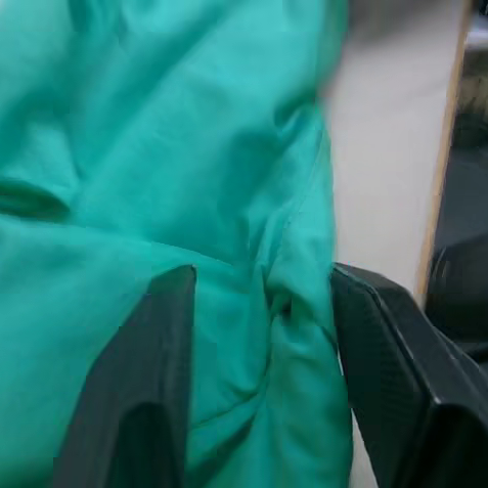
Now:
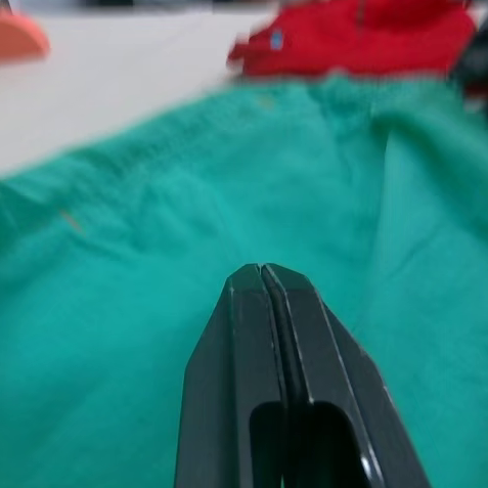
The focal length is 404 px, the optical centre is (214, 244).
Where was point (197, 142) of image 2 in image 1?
out of view
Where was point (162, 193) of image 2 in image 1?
out of view
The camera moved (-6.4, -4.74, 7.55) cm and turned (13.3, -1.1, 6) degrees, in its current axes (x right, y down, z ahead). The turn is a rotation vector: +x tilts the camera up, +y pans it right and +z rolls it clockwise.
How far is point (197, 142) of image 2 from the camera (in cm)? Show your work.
Match in image 1: out of view, so can't triangulate
Depth: about 15.4 cm
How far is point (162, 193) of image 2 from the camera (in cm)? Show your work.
Match in image 1: out of view, so can't triangulate
Depth: about 13.4 cm
